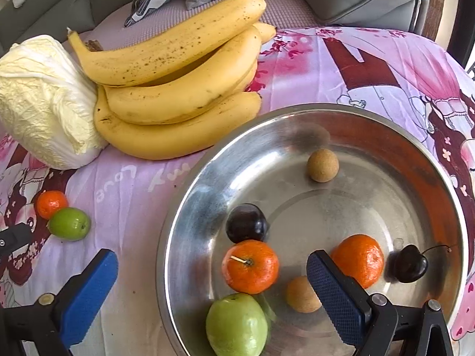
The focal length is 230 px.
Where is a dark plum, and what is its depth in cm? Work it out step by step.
Location: (246, 223)
Edges: (225, 224), (266, 221)
Span in the image = sqrt((266 - 225)^2 + (224 - 221)^2) = 41 px
True span: about 2.9 cm
Depth = focal length * true span / span in the image = 230 * 2.9 / 41 = 16.3 cm
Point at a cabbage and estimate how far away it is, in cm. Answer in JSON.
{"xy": [39, 100], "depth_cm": 14.6}
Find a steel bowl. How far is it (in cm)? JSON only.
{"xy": [184, 189], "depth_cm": 16.6}
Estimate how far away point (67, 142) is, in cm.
19.5
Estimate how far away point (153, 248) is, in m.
0.187
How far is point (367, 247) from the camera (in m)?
0.114
